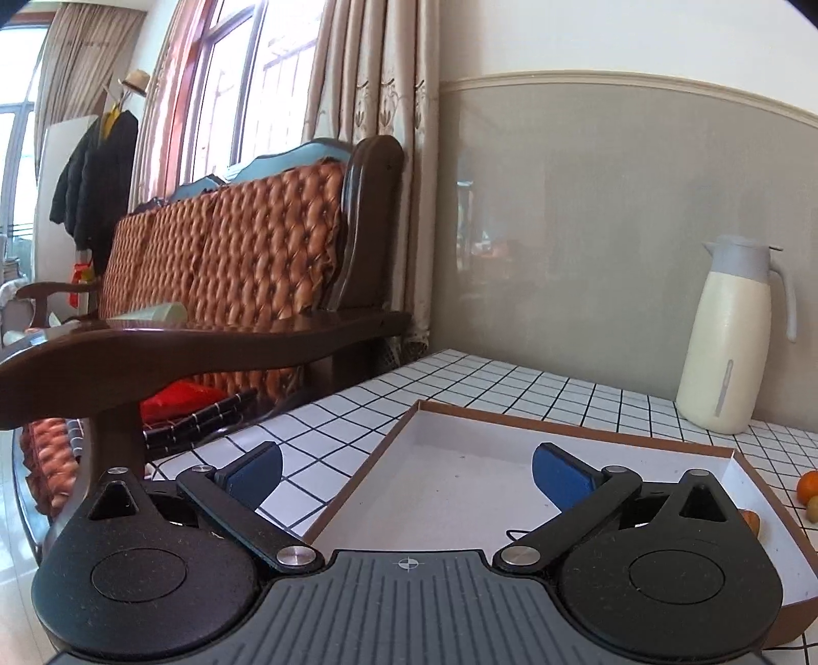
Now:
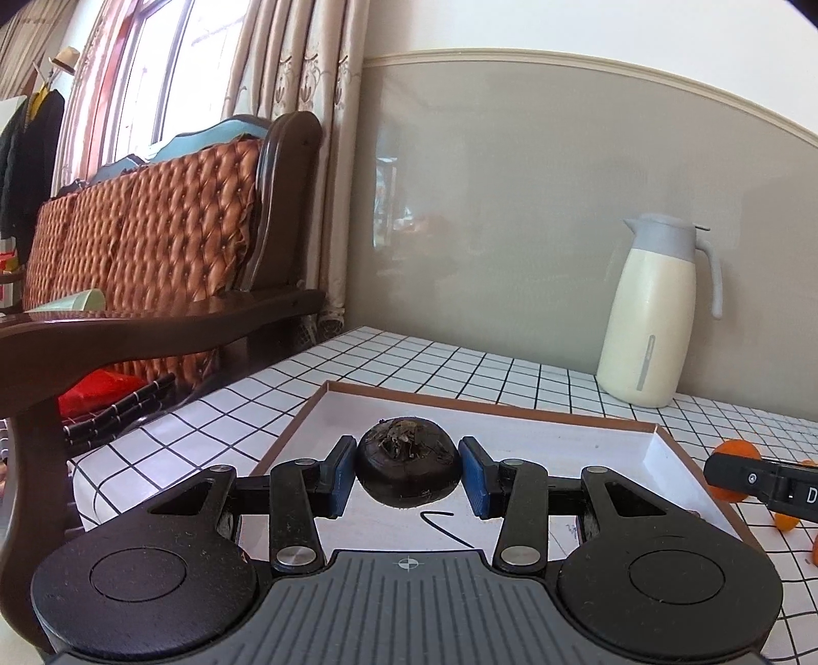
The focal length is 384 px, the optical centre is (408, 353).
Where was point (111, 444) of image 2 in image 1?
[195, 450]
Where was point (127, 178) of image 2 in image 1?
[207, 197]
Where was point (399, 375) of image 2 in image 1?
[485, 397]
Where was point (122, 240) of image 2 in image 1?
[205, 257]
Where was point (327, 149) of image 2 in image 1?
[410, 172]
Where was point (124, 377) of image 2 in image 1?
[205, 389]
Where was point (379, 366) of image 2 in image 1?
[465, 388]
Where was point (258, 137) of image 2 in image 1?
[341, 160]
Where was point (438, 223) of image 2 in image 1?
[522, 247]
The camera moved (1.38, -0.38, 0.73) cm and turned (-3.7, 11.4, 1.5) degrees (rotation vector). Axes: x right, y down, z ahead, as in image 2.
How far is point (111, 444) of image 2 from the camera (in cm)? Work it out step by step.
Match in image 1: (195, 450)
Lens distortion: too large to triangulate
Estimated depth: about 25.8 cm
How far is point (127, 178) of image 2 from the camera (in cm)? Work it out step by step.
Match in image 1: (207, 197)
Lens distortion: too large to triangulate
Estimated depth: about 72.5 cm
